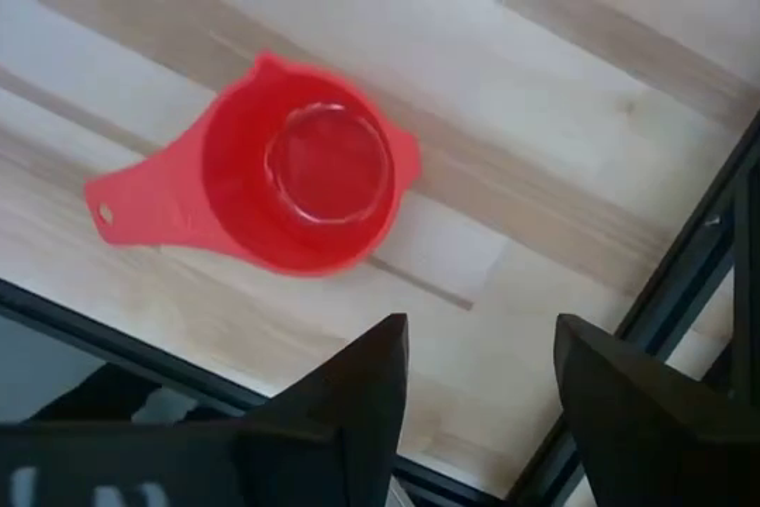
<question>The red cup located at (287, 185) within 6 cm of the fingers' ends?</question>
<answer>no</answer>
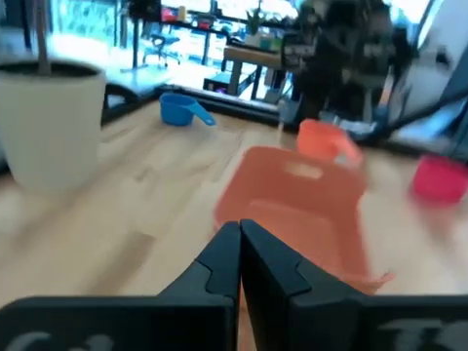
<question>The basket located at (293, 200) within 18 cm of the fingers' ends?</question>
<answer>no</answer>
